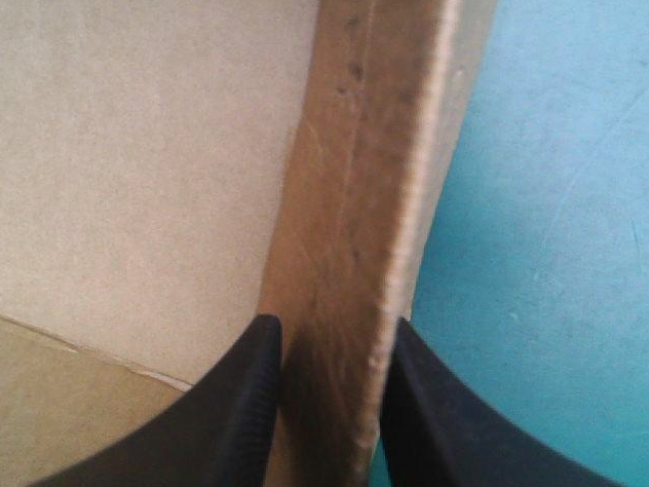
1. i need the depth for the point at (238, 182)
19.7 cm.
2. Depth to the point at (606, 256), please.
17.7 cm.
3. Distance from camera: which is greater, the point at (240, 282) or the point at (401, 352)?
The point at (240, 282).
